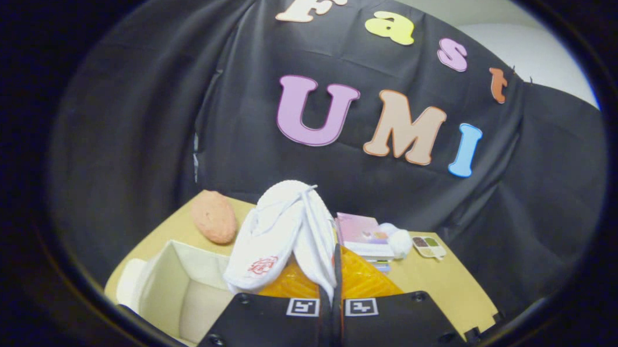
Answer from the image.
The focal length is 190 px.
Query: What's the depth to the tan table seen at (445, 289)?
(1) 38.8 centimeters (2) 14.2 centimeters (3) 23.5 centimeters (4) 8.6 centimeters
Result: (1)
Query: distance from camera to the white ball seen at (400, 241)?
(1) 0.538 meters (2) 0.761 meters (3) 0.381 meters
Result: (1)
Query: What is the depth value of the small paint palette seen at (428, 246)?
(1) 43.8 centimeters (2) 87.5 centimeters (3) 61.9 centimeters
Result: (3)
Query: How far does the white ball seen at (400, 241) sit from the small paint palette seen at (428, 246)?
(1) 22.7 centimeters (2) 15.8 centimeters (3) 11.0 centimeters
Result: (1)
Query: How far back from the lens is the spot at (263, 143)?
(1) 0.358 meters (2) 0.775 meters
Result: (2)
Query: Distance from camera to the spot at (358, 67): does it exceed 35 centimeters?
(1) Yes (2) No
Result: (1)
